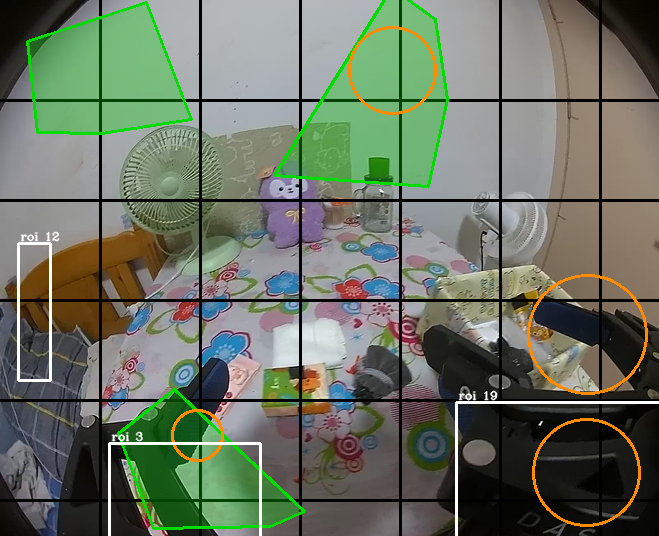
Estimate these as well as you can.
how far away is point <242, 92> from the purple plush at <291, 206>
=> 13.4in.
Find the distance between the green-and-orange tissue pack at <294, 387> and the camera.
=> 9.8in.
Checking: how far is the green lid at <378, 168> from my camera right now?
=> 21.3in.
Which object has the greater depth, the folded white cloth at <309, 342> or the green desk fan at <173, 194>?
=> The green desk fan.
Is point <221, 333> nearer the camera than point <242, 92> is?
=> Yes.
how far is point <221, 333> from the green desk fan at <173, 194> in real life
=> 10.3in.
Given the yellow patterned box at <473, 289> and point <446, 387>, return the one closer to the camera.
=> Point <446, 387>.
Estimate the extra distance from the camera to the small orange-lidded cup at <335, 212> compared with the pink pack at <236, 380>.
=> 13.8in.
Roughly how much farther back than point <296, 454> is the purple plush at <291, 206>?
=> 13.4in.
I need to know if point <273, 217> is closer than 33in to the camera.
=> Yes.
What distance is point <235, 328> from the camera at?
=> 14.3in.
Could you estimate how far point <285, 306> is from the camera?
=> 15.8in.
